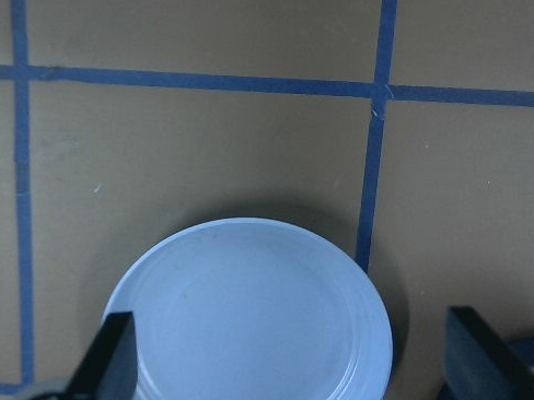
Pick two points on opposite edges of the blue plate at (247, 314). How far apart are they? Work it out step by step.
Real span ≈ 18.7 cm
Edge pixels: (106, 309), (384, 309)
Apparent span = 384 − 106 = 278 px
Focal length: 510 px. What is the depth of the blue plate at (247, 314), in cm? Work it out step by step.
Depth = focal length × real span / apparent span = 510 × 18.7 / 278 = 34.3 cm
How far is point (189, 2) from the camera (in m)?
0.326
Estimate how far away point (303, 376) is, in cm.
37.0
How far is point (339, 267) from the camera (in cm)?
33.8
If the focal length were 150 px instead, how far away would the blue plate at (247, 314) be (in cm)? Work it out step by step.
Depth = focal length × real span / apparent span = 150 × 18.7 / 278 = 10.1 cm
